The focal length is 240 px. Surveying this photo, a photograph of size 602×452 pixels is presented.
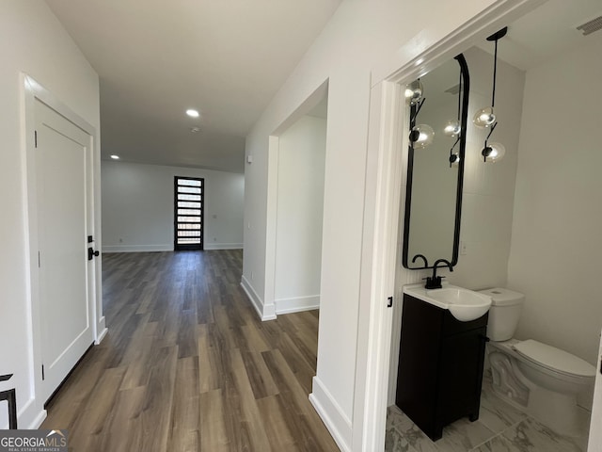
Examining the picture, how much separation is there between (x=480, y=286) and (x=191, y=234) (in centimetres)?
776

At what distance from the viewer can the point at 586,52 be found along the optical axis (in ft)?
5.86

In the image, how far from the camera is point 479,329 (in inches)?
62.9

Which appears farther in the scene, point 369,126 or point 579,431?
point 579,431

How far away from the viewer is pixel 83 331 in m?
2.19

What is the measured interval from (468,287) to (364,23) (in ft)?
6.82

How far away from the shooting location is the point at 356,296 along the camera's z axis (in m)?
1.38

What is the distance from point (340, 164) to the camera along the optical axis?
154 cm

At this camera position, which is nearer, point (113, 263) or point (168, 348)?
point (168, 348)

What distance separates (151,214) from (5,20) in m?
6.84

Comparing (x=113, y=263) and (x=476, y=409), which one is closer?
(x=476, y=409)

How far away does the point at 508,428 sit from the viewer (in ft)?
5.38

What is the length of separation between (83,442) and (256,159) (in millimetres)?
3196

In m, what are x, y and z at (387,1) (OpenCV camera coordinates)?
(0.41, -1.06, 1.16)

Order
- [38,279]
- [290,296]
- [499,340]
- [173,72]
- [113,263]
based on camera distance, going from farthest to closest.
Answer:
[113,263] > [290,296] > [173,72] > [499,340] > [38,279]

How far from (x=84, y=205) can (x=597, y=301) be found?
4.13 metres

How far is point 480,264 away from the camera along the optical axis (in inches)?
82.7

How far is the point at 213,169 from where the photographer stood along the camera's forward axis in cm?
769

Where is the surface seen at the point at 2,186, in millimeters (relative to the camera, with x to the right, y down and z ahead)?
(-1547, -202, 1268)

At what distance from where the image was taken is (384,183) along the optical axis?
1.20m

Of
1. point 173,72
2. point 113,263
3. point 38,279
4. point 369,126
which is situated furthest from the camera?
point 113,263

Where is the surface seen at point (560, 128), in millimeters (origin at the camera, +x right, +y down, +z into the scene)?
(2055, -772, 1941)

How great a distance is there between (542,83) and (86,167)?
158 inches
